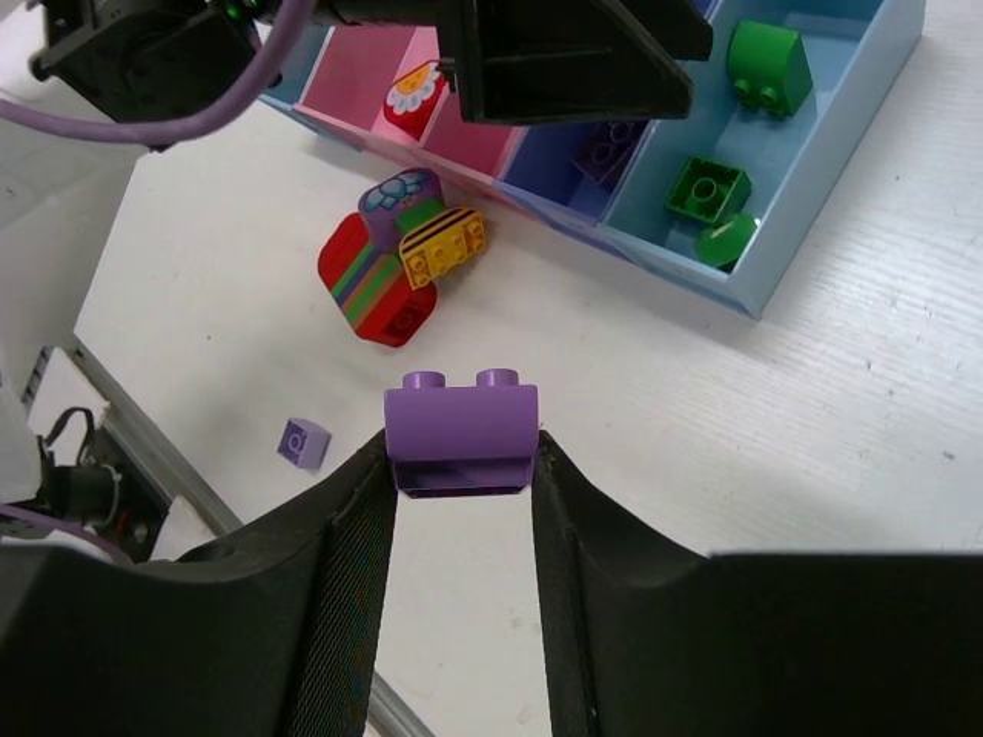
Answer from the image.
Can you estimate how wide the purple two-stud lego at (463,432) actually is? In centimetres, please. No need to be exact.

roughly 3 centimetres

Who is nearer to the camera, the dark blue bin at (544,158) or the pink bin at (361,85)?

the dark blue bin

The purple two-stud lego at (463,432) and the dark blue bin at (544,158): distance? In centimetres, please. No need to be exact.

roughly 28 centimetres

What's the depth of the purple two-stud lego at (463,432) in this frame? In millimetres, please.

roughly 125 millimetres

